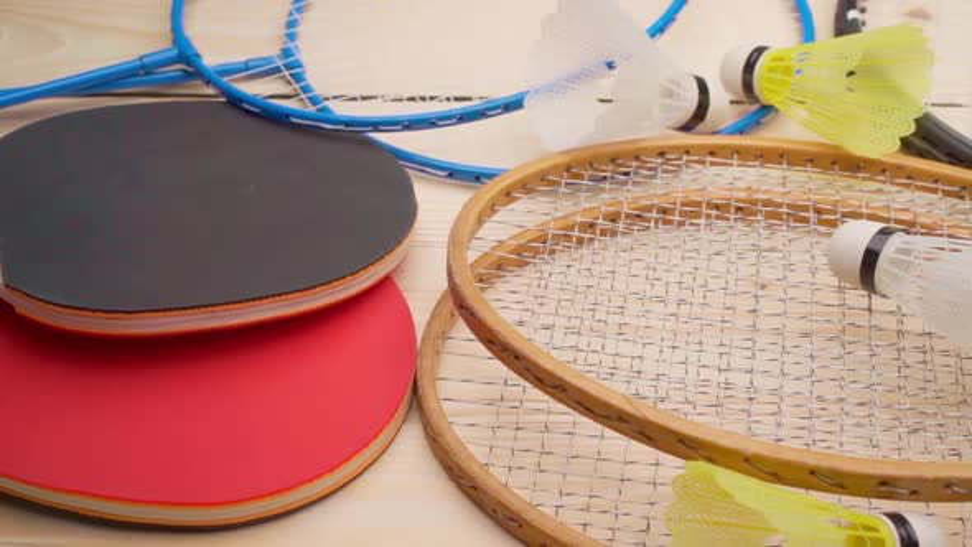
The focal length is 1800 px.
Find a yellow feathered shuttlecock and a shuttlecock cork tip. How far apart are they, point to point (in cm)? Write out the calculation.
Yellow feathered shuttlecock: pixel (842, 84), depth ≈ 76.8 cm
Shuttlecock cork tip: pixel (850, 249), depth ≈ 68.4 cm
Offset across the image ≈ 7.3 cm
Depth offset = 76.8 − 68.4 = 8.4 cm
Distance = √(offset across the image² + depth offset²) = √(7.3² + 8.4²) = 11.1 cm
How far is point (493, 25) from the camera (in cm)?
94.2
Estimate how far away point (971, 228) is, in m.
0.749
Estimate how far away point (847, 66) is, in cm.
75.5
